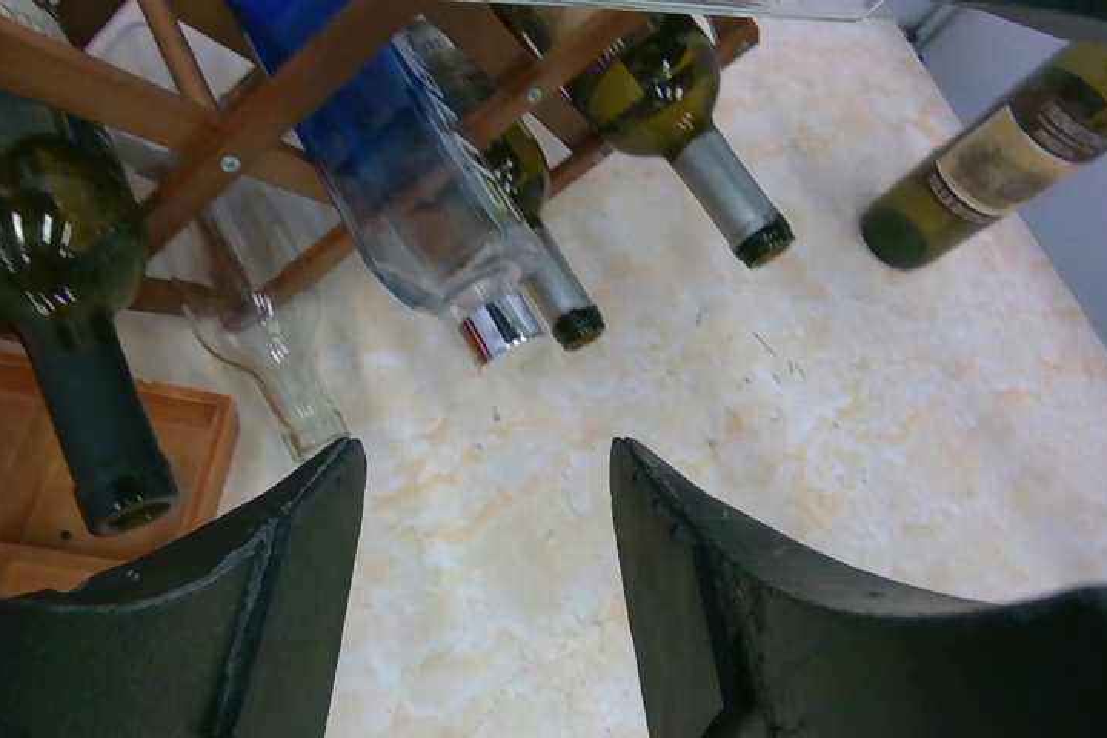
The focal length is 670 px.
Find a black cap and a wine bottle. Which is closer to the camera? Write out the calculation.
Black cap: pixel (766, 242), depth ~ 32.8 cm
Wine bottle: pixel (16, 214), depth ~ 22.1 cm
Comparison: 22.1 < 32.8
Closer to the camera: wine bottle
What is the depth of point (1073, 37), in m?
0.216
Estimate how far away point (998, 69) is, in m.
0.734
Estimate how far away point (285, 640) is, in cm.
9.0
